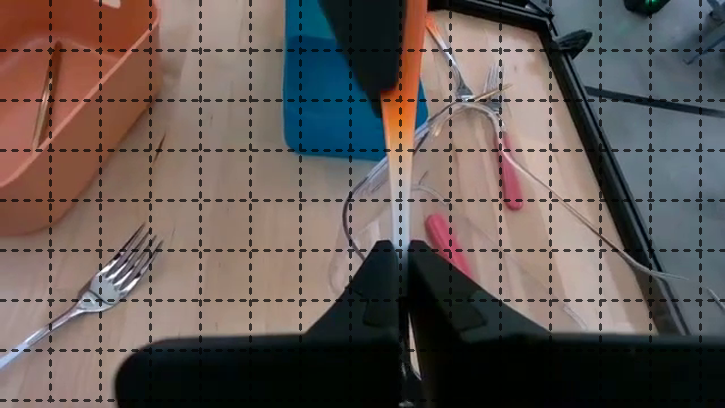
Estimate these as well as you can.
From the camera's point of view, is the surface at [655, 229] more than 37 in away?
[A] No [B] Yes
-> [B] Yes
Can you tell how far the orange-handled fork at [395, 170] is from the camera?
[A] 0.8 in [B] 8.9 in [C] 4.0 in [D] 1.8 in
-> [C] 4.0 in
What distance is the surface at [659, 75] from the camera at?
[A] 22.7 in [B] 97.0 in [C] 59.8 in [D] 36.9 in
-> [B] 97.0 in
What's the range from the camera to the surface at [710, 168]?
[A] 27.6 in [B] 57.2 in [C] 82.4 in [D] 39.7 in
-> [C] 82.4 in
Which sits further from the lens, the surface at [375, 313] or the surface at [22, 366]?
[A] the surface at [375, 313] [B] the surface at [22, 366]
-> [B] the surface at [22, 366]
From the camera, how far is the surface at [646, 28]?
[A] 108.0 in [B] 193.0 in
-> [A] 108.0 in
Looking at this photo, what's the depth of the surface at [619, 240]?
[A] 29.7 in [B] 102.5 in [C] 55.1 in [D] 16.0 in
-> [D] 16.0 in
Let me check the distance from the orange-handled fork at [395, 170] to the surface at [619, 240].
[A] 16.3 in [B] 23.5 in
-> [A] 16.3 in
